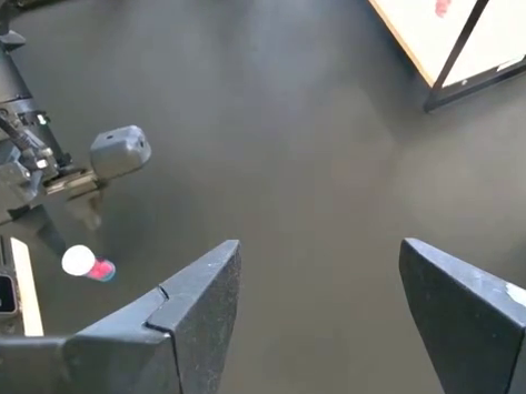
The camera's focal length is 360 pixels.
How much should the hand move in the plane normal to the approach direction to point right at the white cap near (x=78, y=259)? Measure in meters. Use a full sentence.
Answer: The sideways and vertical offset from the gripper's axis to the white cap near (x=78, y=259) is 0.212 m to the left and 0.112 m down.
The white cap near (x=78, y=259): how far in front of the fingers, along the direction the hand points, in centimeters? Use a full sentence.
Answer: Measured along the approach axis, the fingertips are short of the white cap near (x=78, y=259) by 19.5 cm.
